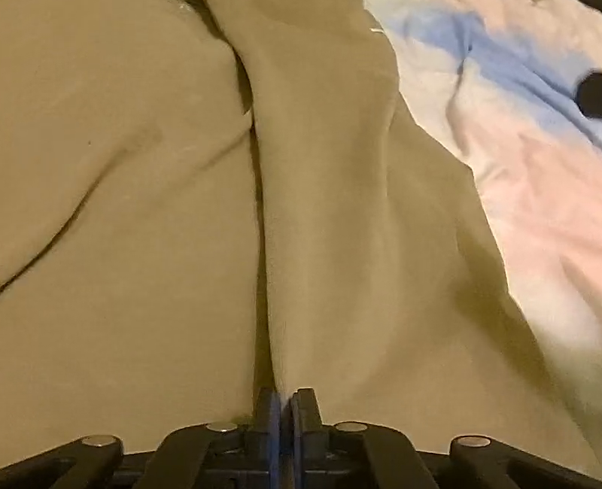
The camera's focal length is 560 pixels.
Prompt: Which one is more in the foreground, the surface at x=475, y=108 or the surface at x=41, y=267? Answer in a sentence.
Response: It's the surface at x=41, y=267.

Prompt: Does the surface at x=438, y=92 sit beyond the 19 centimeters mark from the camera? Write 1 for yes and 0 for no.
Response: 1

Prompt: Distance from camera to the surface at x=437, y=116: does it exceed 20 centimeters? Write 1 for yes and 0 for no.
Response: 1

